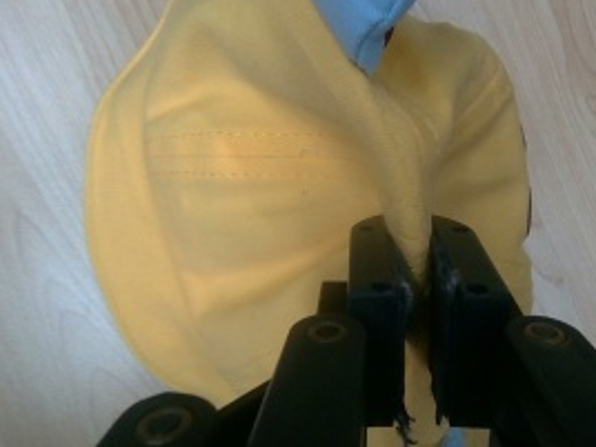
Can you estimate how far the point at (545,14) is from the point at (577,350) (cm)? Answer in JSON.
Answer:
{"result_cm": 23.5}
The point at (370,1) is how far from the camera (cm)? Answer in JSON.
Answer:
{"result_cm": 8.6}
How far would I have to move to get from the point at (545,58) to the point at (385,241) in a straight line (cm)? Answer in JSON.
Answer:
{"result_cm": 20.4}
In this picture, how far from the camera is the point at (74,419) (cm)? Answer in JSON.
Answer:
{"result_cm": 22.8}
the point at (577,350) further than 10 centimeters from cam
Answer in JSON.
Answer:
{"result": false}
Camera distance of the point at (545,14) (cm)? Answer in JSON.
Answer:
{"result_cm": 23.9}
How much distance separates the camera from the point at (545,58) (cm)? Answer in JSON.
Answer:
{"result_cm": 23.9}
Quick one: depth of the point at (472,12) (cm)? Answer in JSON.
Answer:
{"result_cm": 23.6}
